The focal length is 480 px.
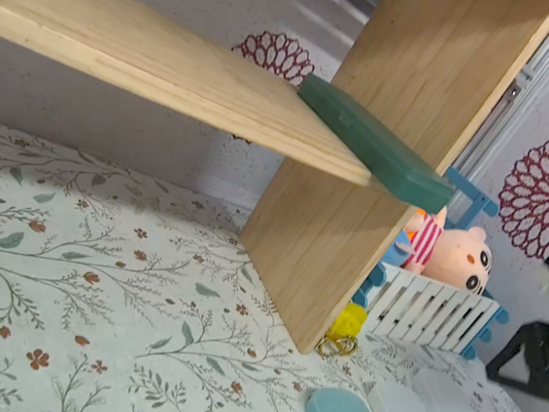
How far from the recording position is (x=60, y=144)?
62.6cm

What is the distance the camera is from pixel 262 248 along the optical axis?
2.022 ft

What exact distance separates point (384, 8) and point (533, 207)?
0.512m

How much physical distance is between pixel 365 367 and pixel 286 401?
0.492 feet

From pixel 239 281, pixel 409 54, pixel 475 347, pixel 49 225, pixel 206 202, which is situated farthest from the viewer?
pixel 475 347

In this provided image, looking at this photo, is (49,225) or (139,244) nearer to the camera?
(49,225)

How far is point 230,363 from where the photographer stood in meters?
0.454

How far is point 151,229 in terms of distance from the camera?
0.547m

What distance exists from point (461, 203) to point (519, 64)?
53.4 centimetres

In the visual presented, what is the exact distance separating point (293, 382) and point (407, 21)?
37.9 cm

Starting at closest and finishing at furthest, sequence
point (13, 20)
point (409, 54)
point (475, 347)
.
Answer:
point (13, 20) → point (409, 54) → point (475, 347)

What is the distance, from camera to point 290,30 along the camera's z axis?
26.90 inches

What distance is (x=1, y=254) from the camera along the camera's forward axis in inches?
15.68

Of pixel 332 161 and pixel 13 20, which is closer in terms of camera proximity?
pixel 13 20

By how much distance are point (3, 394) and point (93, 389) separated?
0.196ft

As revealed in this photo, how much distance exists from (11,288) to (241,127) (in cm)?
21.8

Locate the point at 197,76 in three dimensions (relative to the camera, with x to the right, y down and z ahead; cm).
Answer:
(-5.8, -9.2, 35.7)

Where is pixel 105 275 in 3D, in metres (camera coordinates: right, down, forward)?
(-0.159, 0.060, 0.451)

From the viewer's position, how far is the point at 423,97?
483 millimetres

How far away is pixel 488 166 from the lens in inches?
36.92

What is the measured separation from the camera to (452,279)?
72.3cm

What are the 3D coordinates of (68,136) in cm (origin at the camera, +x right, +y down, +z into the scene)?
(-27.0, -8.5, 62.5)

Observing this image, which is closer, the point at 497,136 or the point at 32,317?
the point at 32,317
